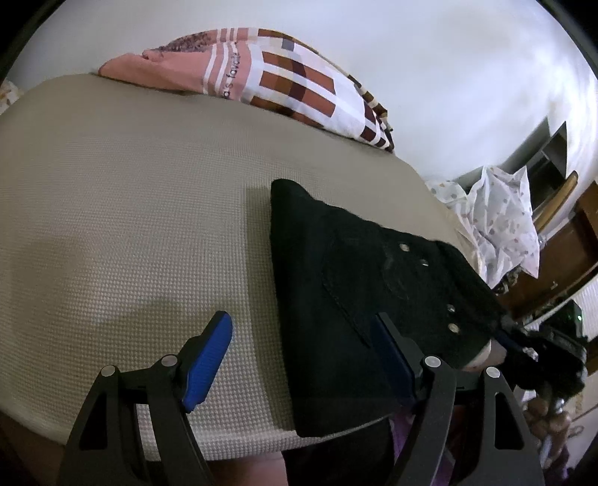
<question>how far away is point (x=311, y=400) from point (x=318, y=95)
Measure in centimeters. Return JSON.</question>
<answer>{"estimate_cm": 47.1}</answer>
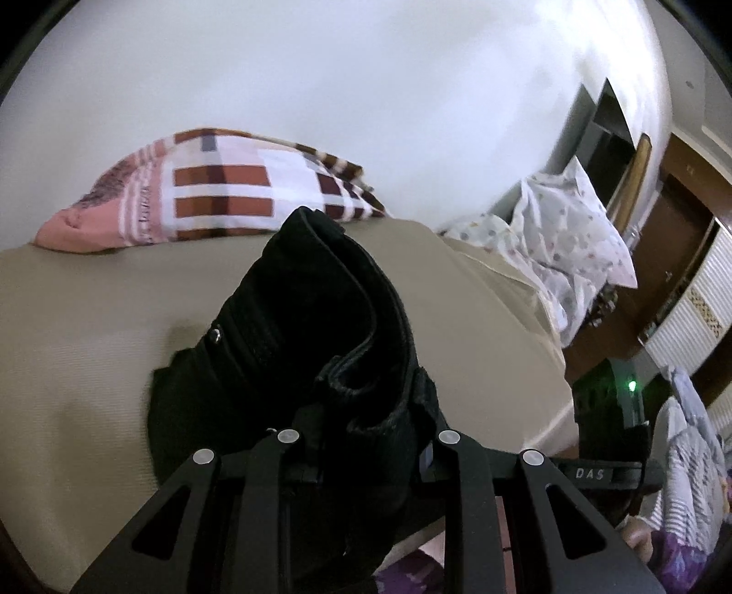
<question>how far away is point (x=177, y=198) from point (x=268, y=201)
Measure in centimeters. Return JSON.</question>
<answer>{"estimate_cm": 15.4}</answer>
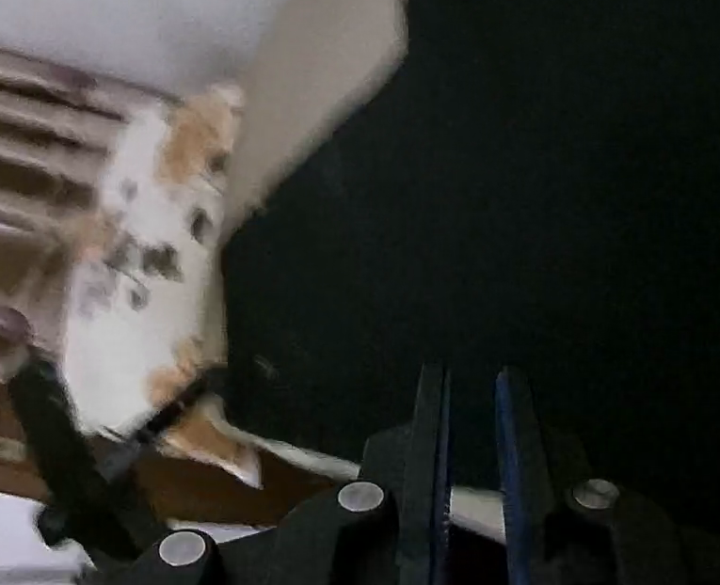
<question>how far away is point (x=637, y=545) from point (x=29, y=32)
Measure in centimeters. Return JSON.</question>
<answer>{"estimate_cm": 137.0}</answer>
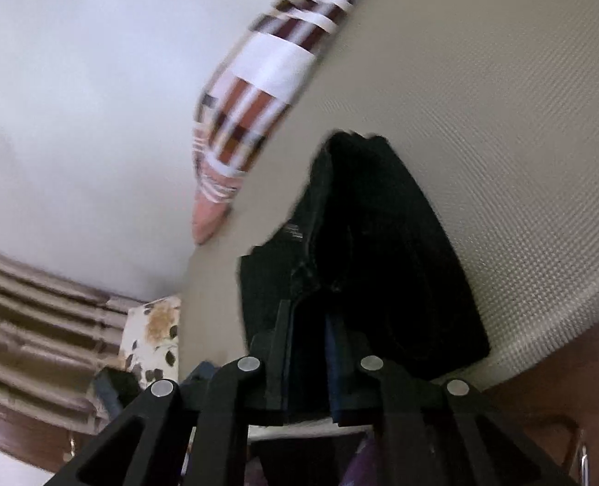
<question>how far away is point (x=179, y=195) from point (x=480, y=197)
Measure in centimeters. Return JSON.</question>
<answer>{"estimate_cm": 86.1}</answer>
